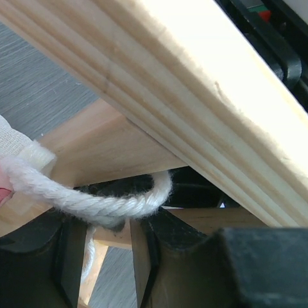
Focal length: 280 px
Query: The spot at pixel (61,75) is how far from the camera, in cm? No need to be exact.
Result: 36 cm
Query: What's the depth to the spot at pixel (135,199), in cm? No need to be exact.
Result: 10 cm
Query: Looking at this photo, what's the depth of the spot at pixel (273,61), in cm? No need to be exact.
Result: 9 cm
